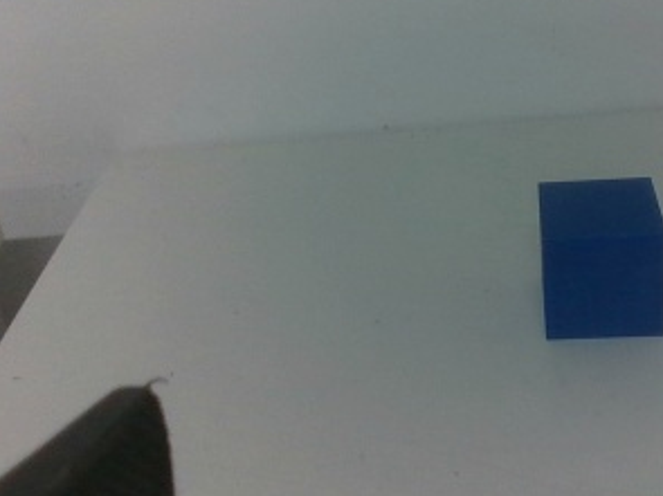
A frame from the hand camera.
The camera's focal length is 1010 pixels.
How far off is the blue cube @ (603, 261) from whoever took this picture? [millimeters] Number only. 396
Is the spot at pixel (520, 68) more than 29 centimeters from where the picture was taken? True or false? True.
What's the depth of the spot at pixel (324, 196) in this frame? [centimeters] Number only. 57.4
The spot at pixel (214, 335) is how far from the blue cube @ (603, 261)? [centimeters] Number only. 17.9
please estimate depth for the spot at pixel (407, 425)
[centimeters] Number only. 39.5
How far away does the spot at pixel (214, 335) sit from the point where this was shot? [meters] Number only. 0.470
